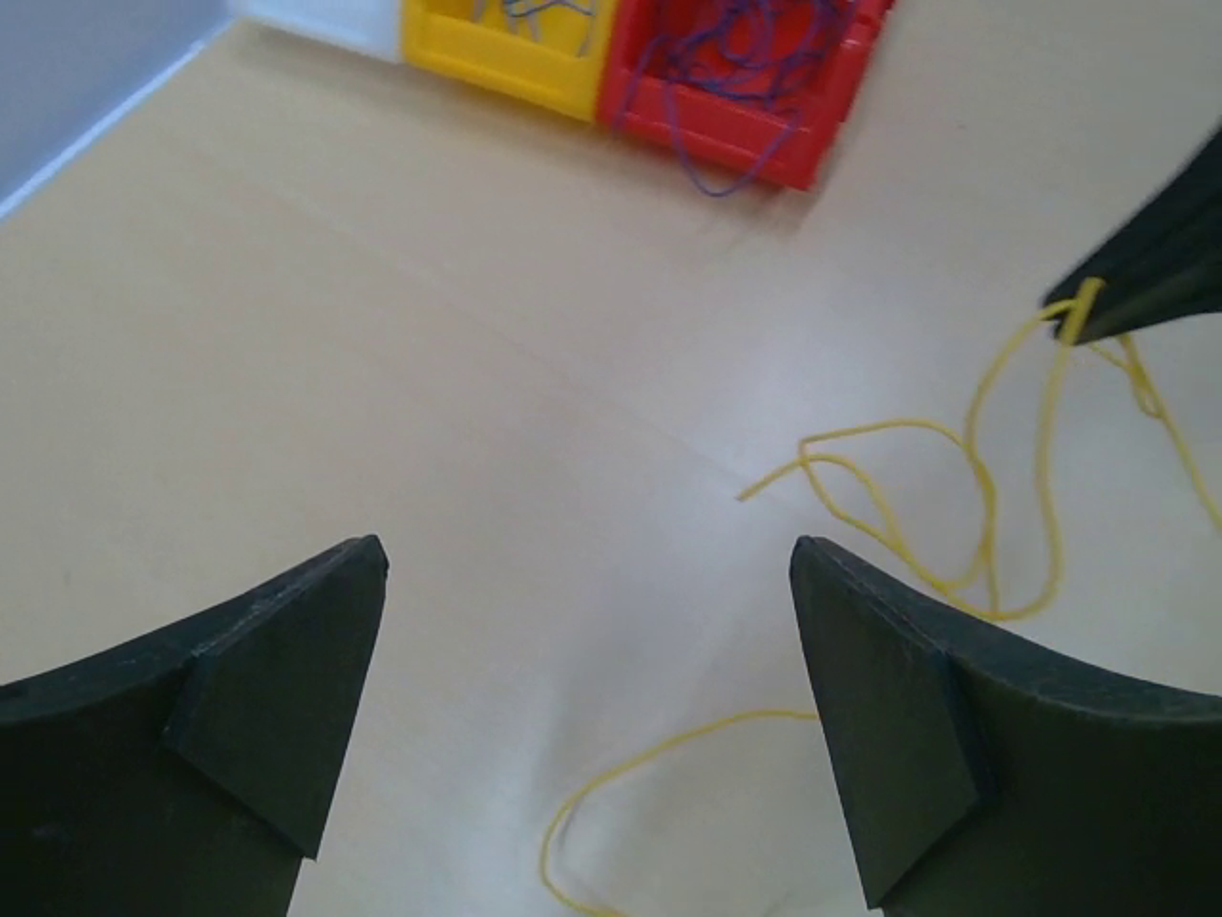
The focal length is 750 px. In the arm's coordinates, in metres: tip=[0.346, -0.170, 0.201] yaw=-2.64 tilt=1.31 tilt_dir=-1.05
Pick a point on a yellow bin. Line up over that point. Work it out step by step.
Yellow bin: at (545, 56)
Spot straight below the gripper: (634, 680)
Gap right in the picture ≈ -0.040 m
Gap up in the picture ≈ 0.302 m
Picture right, in the arm's axes = (cos(yaw), sin(yaw)) = (cos(-2.64), sin(-2.64)) = (-0.877, -0.481)
Picture up, in the arm's axes = (-sin(yaw), cos(yaw)) = (0.481, -0.877)
Move = gap right * picture right + gap up * picture up = -0.040 * (-0.877, -0.481) + 0.302 * (0.481, -0.877) = (0.180, -0.246) m
Target = tip + move = (0.346, -0.170) + (0.180, -0.246) = (0.526, -0.416) m
Distance to move = sqrt(0.180^2 + (-0.246)^2) = 0.305 m
Already lined up (within 0.02 m)? 0.305 >= 0.02, so no
